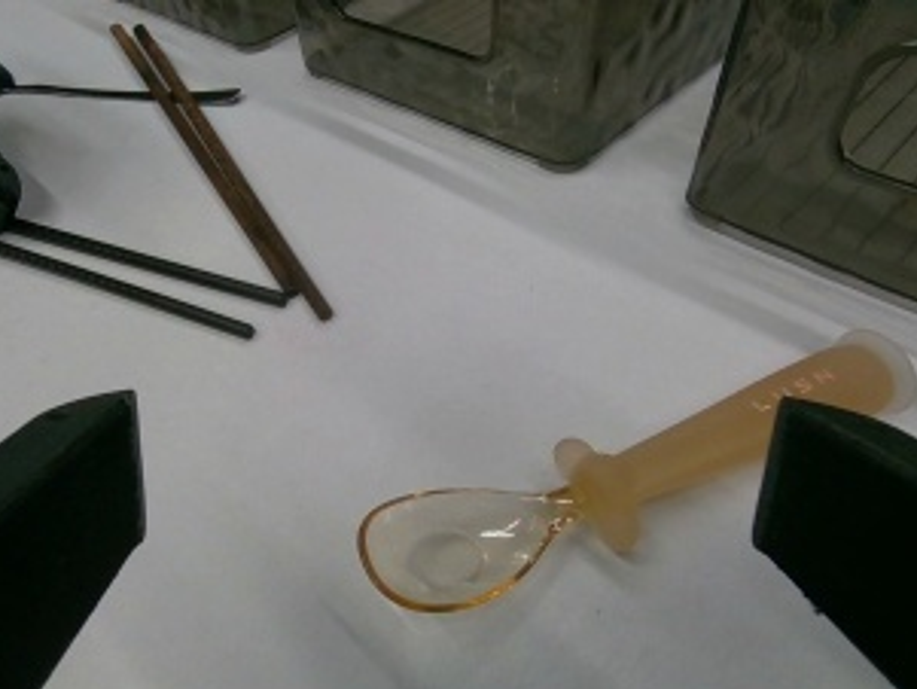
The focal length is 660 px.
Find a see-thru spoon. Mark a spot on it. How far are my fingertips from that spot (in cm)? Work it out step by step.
Where the fingertips would meet: pixel (432, 404), depth ≈ 11.2 cm
See-thru spoon: pixel (455, 544), depth ≈ 14.6 cm
Forward = object depth - fingertip depth = 14.6 - 11.2 = 3.4 cm
Right of the fingertips ≈ 0.8 cm
Down from the fingertips ≈ 3.3 cm
Total distance = √(forward² + right² + down²) = √(3.4² + 0.8² + 3.3²) = 4.8 cm
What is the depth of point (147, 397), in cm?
18.7
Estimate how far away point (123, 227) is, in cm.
24.3
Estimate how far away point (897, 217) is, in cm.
16.4
